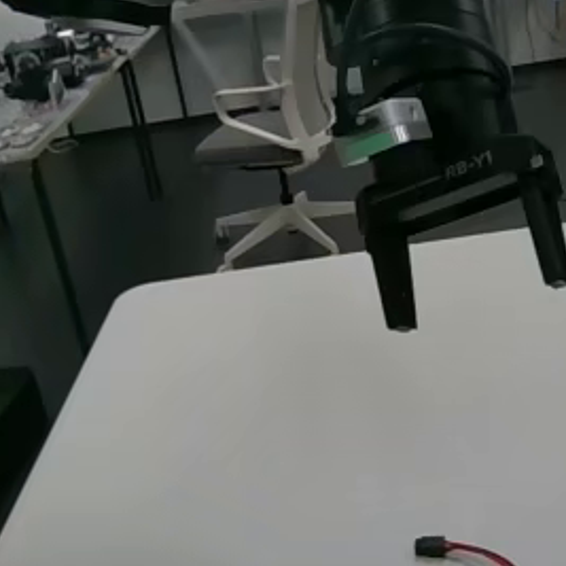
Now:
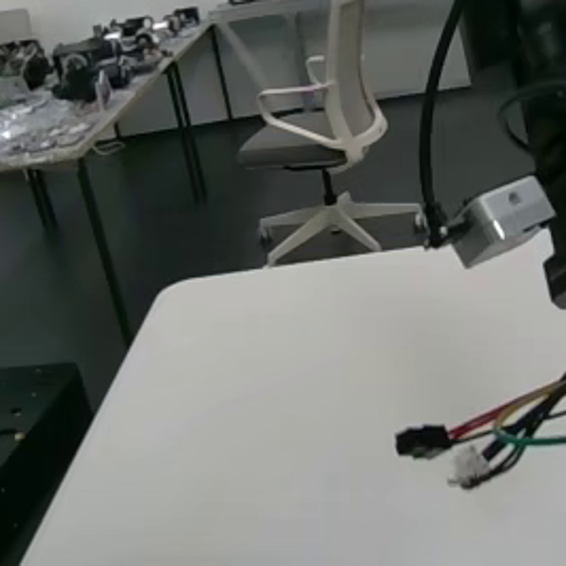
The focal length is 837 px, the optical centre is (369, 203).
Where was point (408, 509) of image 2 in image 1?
[365, 507]
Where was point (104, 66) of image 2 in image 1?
[58, 65]
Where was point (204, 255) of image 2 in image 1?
[160, 255]
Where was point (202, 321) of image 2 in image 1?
[160, 324]
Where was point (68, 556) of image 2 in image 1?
[30, 561]
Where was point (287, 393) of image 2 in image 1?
[246, 395]
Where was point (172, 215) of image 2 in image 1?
[127, 215]
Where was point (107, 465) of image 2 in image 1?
[66, 469]
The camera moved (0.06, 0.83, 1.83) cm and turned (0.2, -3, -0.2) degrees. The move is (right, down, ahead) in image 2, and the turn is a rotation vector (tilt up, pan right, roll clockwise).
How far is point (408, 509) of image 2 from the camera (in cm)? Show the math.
Match in image 1: (365, 507)
Lens distortion: small
With the camera's turn undone = (365, 507) rotated by (-0.2, 3, 0.2) degrees = (408, 511)
Parallax in y = 511 - 509 = 2 px, too small to triangulate
Depth ≈ 72.3 cm
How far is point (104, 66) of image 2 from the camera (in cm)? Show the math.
Match in image 1: (58, 65)
Lens distortion: small
With the camera's turn undone = (58, 65) rotated by (-0.2, 3, 0.2) degrees = (108, 69)
Parallax in x = 108 - 104 = 4 px, too small to triangulate
Depth ≈ 322.1 cm
